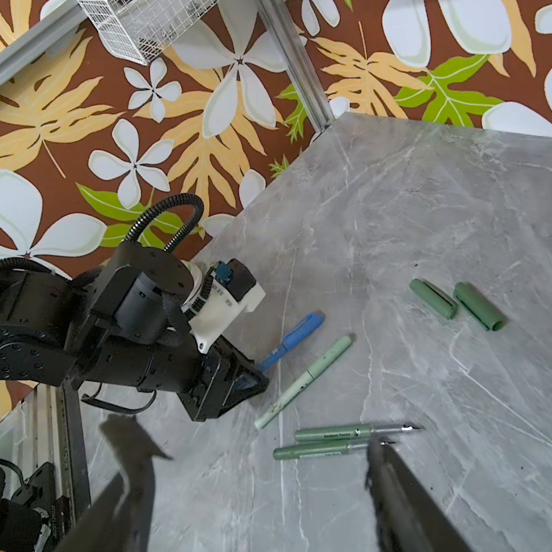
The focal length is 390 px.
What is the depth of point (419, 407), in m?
0.360
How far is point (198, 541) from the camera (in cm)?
38.8
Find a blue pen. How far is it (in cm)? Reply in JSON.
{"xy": [314, 320], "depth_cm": 48.2}
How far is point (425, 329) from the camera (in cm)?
40.7
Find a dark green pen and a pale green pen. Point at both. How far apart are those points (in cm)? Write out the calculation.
Dark green pen: pixel (384, 428), depth ~ 35.5 cm
Pale green pen: pixel (341, 344), depth ~ 44.0 cm
Offset across the image ~ 5.5 cm
Depth offset = 44.0 - 35.5 = 8.5 cm
Straight-line distance = sqrt(offset across the image**2 + depth offset**2) = sqrt(5.5**2 + 8.5**2) = 10.1 cm
